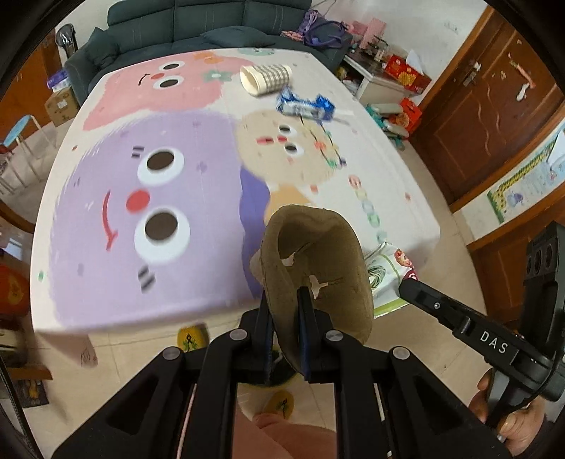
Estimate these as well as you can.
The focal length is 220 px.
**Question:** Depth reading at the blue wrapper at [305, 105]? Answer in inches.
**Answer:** 12.1 inches.

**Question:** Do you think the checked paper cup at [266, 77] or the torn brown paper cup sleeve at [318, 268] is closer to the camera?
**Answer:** The torn brown paper cup sleeve.

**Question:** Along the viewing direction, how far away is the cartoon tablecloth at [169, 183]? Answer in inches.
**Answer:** 9.3 inches.

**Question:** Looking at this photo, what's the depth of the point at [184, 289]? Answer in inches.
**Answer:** 7.7 inches.

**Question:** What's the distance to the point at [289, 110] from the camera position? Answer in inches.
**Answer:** 12.5 inches.

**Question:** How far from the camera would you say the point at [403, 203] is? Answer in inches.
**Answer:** 12.1 inches.

